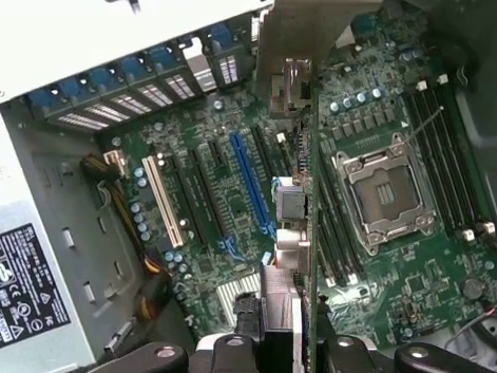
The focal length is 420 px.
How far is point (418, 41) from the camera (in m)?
0.39
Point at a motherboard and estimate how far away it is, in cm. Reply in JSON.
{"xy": [404, 269], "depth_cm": 39.6}
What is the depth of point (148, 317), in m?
0.32
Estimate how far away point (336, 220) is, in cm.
39.1
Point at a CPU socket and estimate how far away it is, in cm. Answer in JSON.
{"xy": [386, 192], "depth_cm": 39.1}
